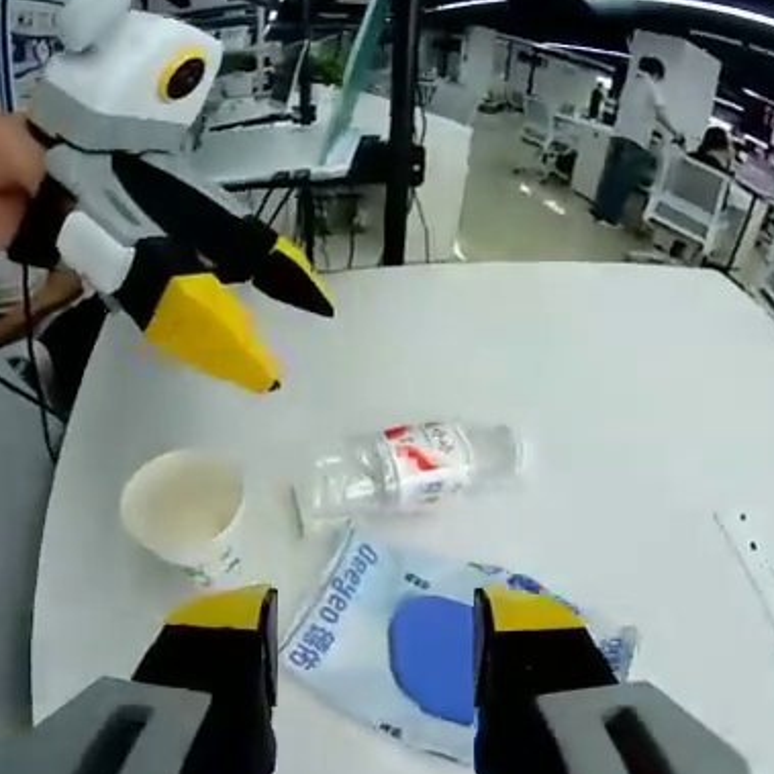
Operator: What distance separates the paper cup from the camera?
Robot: 21.7 cm.
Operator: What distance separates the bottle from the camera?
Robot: 26.6 cm.
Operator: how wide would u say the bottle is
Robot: 5.7 cm.
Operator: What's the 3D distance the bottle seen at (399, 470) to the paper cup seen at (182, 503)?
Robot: 13.1 cm.
